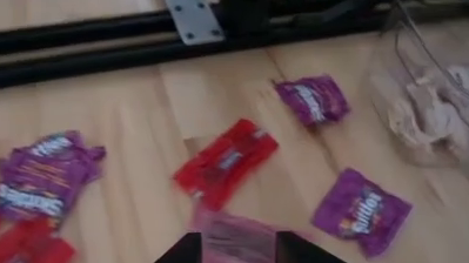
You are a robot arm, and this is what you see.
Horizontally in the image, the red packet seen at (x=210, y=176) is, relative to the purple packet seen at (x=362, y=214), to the left.
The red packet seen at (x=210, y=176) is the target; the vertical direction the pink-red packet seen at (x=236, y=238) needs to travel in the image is up.
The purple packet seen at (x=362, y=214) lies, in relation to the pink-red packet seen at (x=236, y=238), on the right side of it in the image.
